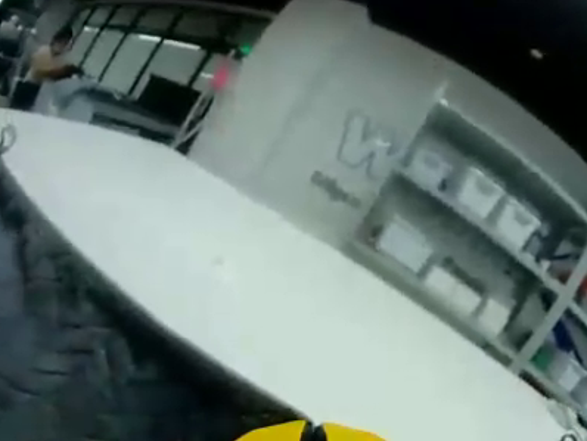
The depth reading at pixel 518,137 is 2.16 m.
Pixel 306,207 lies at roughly 2.64 m from the camera.
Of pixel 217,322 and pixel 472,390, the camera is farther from pixel 472,390.
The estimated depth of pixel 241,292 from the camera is 0.31 m.
